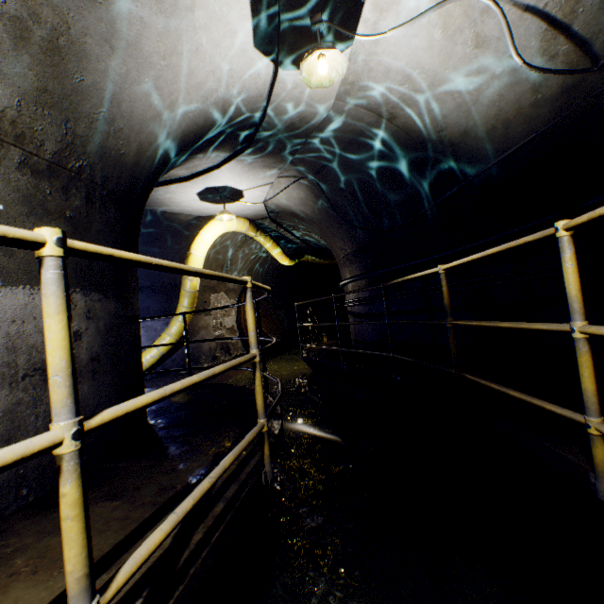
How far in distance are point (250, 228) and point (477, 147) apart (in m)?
5.96

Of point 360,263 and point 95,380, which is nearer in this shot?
point 95,380

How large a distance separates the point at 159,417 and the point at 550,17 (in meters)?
5.11

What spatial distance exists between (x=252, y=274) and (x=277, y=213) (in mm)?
4545

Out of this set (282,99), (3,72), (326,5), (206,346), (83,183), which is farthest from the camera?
(206,346)

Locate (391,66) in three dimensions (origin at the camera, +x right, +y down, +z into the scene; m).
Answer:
(1.03, -2.73, 3.50)

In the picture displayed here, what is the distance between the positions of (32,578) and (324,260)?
1459cm

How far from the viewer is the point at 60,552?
54.6 inches

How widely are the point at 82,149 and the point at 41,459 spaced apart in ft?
7.36

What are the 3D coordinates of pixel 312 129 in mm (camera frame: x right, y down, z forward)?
(167, -2647, 4641)

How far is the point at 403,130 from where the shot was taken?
4289 millimetres

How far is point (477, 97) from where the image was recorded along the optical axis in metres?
3.28

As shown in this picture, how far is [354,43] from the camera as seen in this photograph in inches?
131

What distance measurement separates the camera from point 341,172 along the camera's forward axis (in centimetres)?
560

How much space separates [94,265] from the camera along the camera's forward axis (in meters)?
2.52

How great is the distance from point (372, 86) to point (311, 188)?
2.61 metres

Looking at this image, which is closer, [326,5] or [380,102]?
[326,5]

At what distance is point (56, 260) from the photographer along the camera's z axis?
0.79 m

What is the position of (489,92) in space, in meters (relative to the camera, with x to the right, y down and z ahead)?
(1.96, -2.19, 3.15)

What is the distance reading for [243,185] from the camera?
625 centimetres

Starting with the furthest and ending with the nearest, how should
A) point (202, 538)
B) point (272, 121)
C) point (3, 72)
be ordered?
1. point (272, 121)
2. point (3, 72)
3. point (202, 538)

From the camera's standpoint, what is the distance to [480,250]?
164 inches
